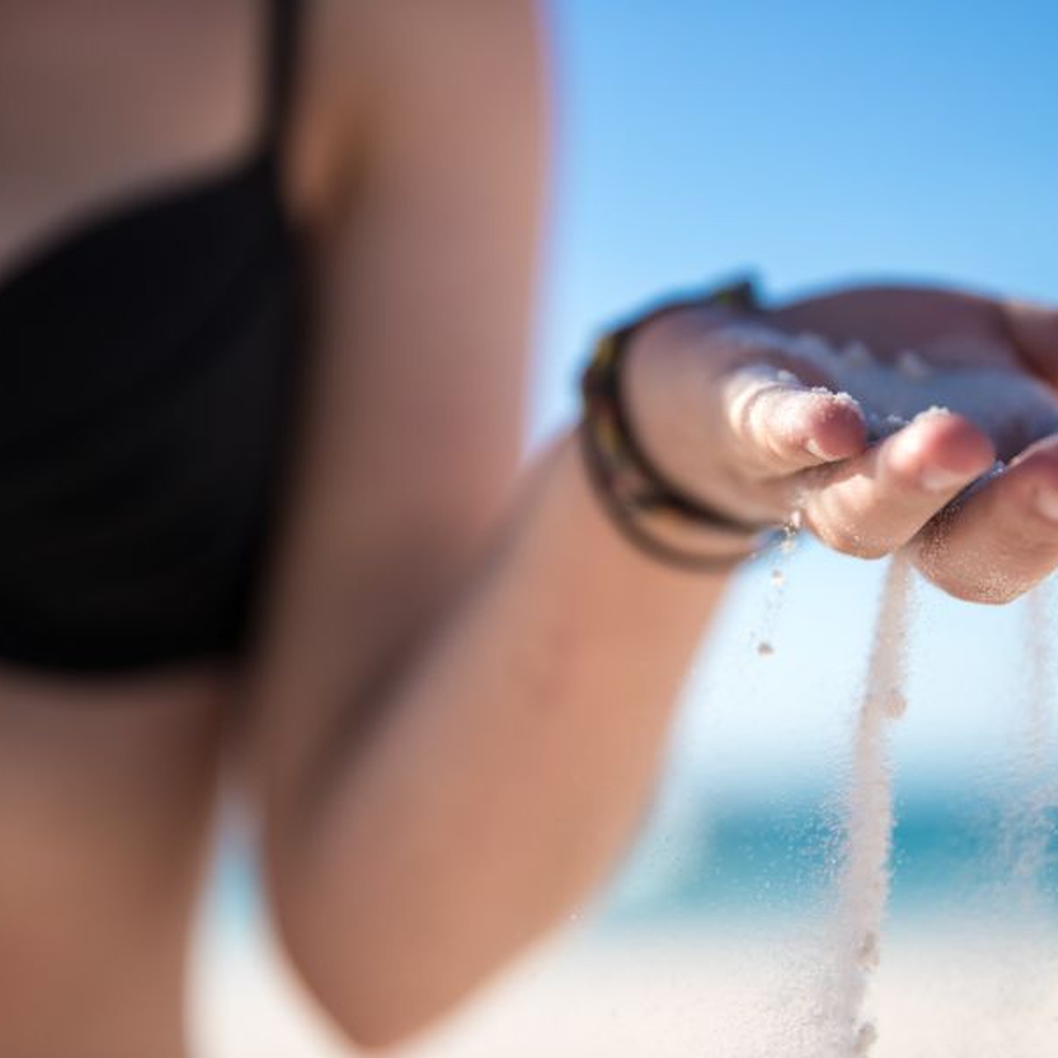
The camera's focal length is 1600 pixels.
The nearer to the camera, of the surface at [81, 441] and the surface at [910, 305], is the surface at [910, 305].
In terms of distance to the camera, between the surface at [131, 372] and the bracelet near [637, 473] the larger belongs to the surface at [131, 372].
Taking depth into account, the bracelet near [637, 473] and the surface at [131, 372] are 8 in apart.
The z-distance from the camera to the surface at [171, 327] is 19 in.
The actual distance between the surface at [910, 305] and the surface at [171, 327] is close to 10 in.
